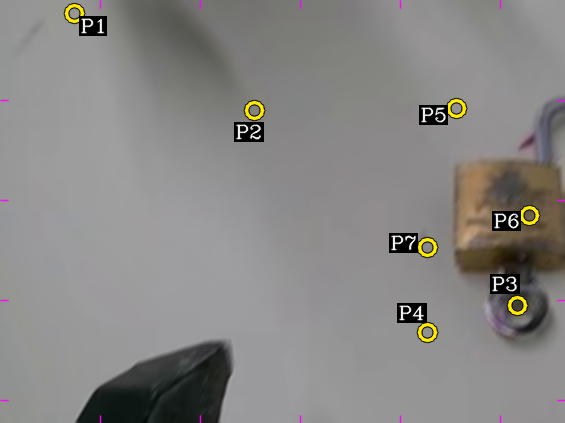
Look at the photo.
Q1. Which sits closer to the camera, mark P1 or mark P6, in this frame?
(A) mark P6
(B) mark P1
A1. (A)

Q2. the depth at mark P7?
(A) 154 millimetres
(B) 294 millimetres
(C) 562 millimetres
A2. (A)

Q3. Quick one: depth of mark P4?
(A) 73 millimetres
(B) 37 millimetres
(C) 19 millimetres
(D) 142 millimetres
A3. (D)

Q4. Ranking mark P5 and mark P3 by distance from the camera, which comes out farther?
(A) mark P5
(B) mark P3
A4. (A)

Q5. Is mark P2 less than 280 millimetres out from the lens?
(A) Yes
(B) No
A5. (A)

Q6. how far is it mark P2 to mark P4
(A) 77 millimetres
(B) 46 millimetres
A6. (A)

